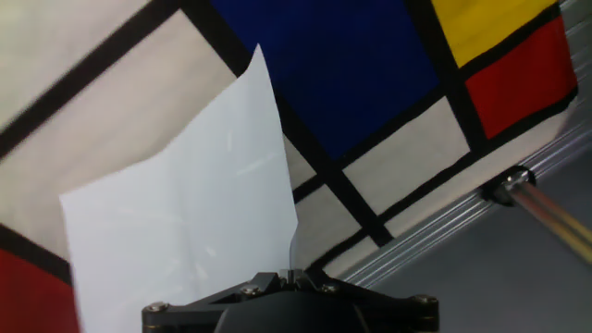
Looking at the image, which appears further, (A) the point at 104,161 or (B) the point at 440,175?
(B) the point at 440,175

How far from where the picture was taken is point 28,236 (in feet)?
1.505

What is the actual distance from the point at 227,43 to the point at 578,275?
0.675m

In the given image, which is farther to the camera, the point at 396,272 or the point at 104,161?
the point at 396,272

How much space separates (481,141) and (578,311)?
0.343 m

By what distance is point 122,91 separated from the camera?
40.5 centimetres

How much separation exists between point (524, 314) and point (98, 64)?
716mm

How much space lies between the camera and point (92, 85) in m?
0.395

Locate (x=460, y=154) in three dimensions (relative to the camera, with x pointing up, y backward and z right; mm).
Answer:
(10, -566, 218)

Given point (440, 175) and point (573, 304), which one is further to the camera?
point (573, 304)

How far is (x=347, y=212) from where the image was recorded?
0.567m

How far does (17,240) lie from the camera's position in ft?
1.499

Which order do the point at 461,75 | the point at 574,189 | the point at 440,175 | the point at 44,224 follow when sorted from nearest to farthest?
the point at 44,224 < the point at 461,75 < the point at 440,175 < the point at 574,189

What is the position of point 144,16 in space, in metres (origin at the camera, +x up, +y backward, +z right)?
(0.131, -0.375, -0.138)

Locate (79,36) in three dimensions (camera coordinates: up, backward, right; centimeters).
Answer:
(11.1, -37.0, -19.4)

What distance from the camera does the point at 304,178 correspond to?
0.517 meters

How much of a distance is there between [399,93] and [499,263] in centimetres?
42.9

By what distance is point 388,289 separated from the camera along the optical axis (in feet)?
2.242

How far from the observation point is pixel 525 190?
1.847 feet

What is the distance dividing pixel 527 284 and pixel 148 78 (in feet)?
2.223

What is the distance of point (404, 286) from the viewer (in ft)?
2.283

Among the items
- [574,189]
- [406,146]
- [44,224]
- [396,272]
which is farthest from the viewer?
[574,189]

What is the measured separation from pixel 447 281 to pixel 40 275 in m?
0.627
